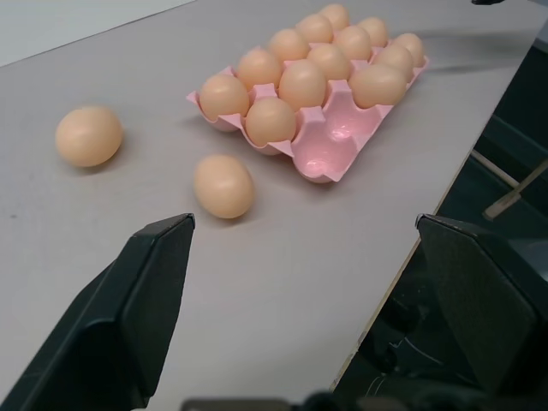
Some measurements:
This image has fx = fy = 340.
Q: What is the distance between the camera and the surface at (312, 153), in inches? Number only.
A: 10.4
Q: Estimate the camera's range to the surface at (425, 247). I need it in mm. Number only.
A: 99
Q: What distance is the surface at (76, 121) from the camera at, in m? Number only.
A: 0.219
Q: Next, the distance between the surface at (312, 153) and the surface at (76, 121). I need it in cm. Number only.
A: 16.7
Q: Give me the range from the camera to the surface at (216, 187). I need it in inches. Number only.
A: 8.3
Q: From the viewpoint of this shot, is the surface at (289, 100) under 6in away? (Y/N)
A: N
